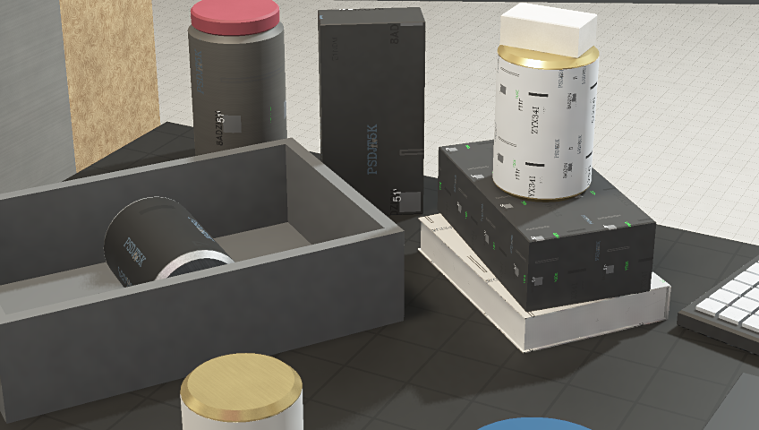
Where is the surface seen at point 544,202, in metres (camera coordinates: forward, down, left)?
(1.081, -0.010, -0.122)

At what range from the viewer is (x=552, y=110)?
41.16 inches

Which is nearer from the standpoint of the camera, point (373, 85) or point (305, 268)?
point (305, 268)

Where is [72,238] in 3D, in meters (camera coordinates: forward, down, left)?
(1.156, 0.019, 0.243)

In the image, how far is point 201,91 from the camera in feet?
4.312

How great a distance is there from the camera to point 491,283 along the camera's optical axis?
3.572ft

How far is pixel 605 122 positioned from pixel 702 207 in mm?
459

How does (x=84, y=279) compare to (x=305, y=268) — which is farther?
(x=84, y=279)

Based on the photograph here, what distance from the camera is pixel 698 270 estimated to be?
116.9 cm

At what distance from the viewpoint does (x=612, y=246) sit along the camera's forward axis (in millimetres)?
1049

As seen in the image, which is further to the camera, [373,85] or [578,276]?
[373,85]

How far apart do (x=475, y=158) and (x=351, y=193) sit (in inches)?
4.18

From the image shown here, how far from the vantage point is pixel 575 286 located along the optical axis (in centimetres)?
105.3

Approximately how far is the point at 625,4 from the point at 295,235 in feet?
9.706

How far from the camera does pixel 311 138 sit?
3159 mm

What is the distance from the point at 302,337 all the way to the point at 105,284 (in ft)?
0.599

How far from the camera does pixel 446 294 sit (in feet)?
3.723
